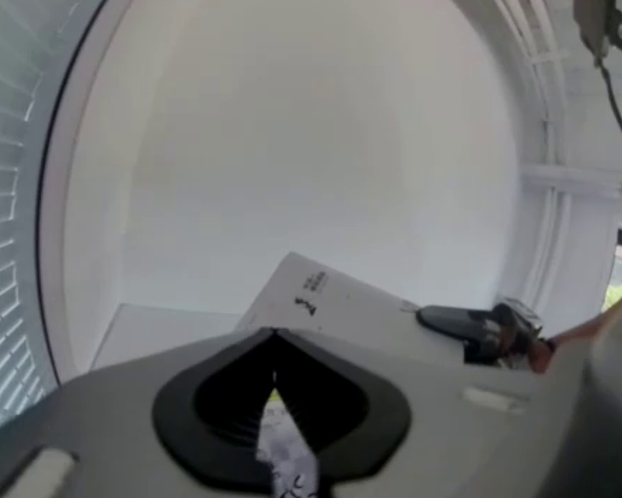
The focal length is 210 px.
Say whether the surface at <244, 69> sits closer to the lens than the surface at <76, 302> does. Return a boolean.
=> false
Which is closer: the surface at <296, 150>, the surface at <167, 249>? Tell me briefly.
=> the surface at <167, 249>
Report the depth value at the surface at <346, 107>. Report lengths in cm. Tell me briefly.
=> Estimated at 50.3 centimetres.
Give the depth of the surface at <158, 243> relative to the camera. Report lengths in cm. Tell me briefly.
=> 39.3 centimetres.
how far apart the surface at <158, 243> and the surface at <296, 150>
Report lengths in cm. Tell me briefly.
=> Straight line: 38.9 centimetres.
